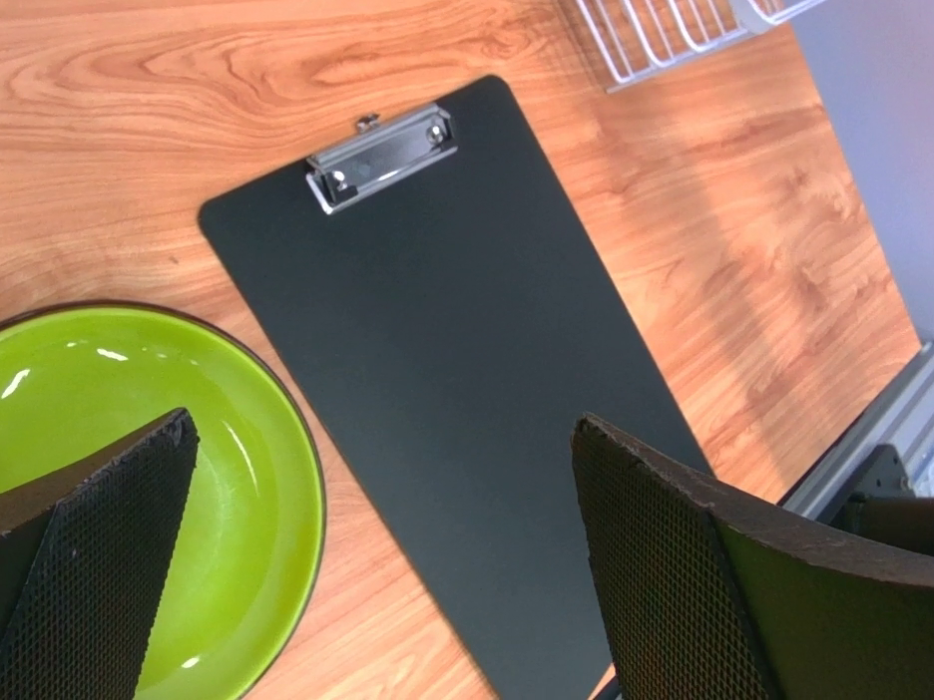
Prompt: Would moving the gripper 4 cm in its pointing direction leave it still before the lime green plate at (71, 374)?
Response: Yes

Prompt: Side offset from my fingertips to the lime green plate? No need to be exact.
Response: 11 cm to the left or so.

